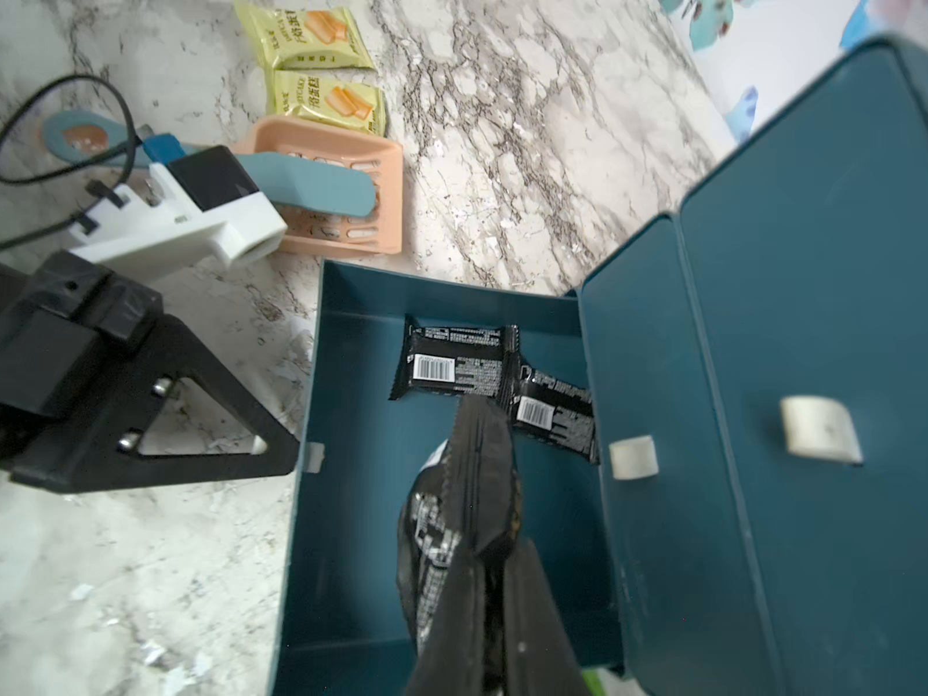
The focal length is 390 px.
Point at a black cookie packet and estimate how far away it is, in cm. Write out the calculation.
Pixel: (451, 358)
Opposite edges: (400, 357), (517, 368)
Size in pixels = sqrt((517 - 400)**2 + (368 - 357)**2) = 118 px
Physical size ~ 7.9 cm
Depth = focal length * physical size / size in pixels = 390 * 7.9 / 118 = 26.1 cm
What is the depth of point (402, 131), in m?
0.317
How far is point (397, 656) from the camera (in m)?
0.201
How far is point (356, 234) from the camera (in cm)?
27.7
